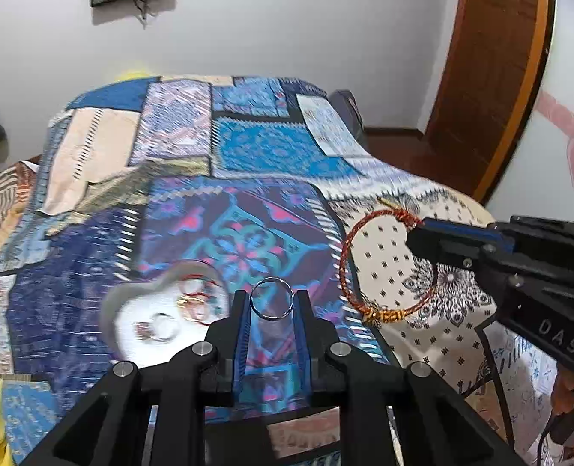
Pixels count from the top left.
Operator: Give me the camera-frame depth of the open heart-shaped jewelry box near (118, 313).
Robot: 0.157 metres
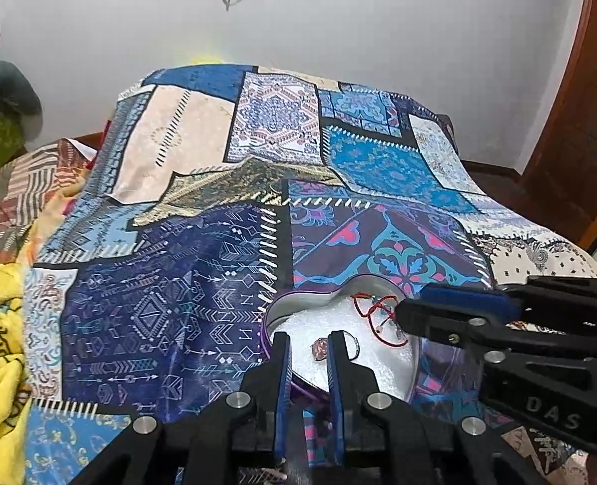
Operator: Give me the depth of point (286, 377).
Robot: 0.085 metres
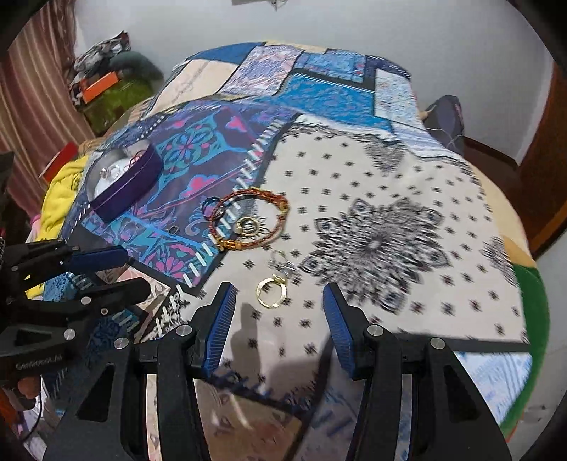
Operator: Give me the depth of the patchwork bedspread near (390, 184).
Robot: 0.171 metres
